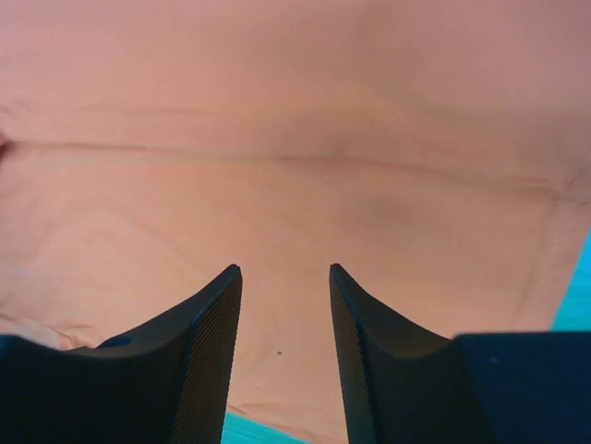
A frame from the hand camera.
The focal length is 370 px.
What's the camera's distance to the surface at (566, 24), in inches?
5.6

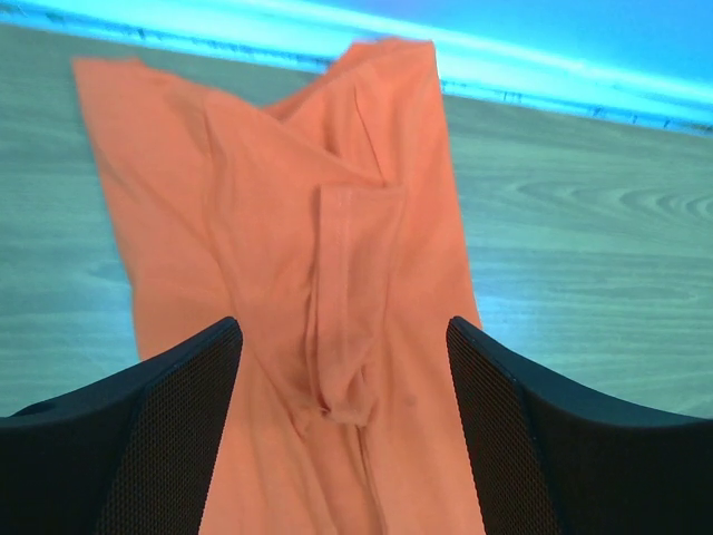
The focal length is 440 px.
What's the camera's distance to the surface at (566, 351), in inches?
12.9

